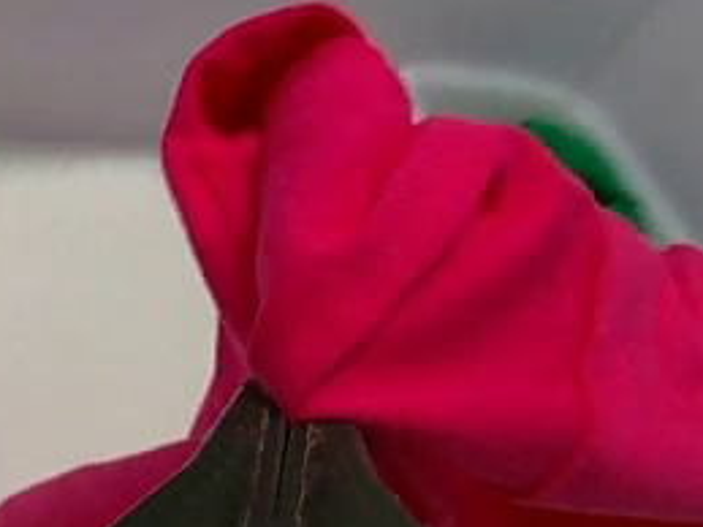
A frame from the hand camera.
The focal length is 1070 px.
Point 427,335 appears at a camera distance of 14.3 cm.
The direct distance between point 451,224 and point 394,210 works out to 0.9 cm.
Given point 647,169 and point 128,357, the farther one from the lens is point 647,169.
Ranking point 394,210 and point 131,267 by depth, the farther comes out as point 131,267.
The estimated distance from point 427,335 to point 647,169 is 91.7 cm.
